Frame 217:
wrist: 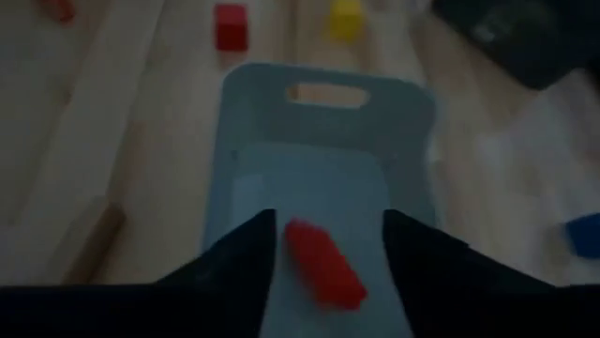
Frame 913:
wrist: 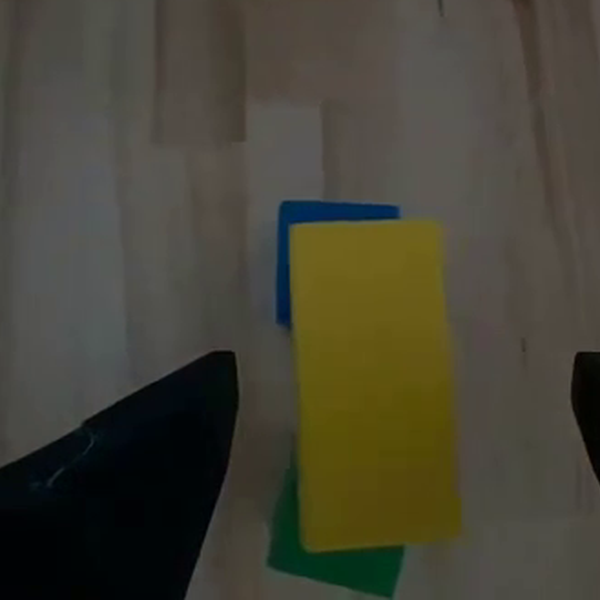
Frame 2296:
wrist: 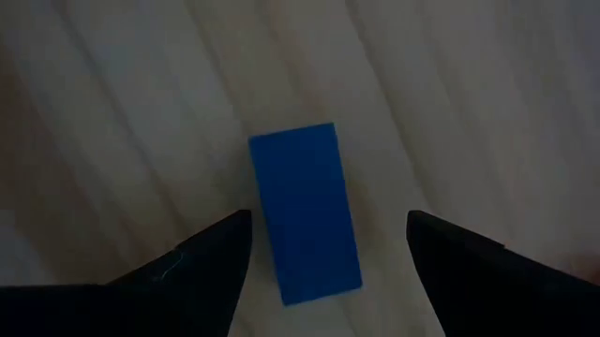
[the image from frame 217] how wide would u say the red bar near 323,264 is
roughly 3.1 centimetres
